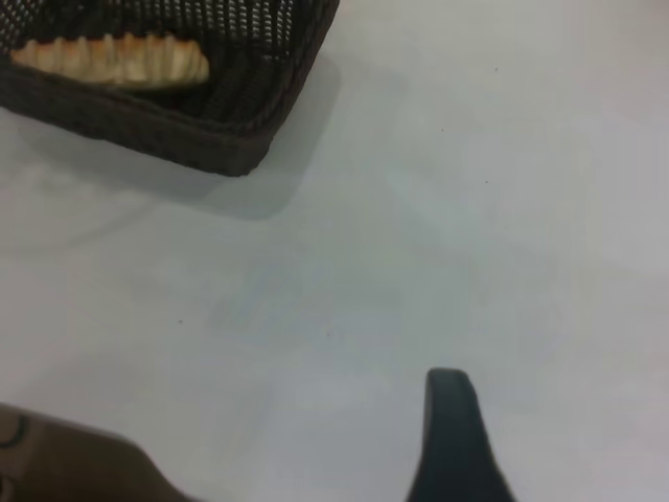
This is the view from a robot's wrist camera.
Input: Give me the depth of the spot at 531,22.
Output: approx. 65.5 centimetres
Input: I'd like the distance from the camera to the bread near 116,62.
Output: approx. 52.8 centimetres
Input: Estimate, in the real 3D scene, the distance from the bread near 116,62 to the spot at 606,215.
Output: approx. 42.4 centimetres
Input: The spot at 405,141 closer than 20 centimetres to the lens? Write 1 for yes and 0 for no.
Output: 0
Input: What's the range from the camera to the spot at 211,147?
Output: approx. 47.0 centimetres
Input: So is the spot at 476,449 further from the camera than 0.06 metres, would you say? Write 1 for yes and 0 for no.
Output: 1
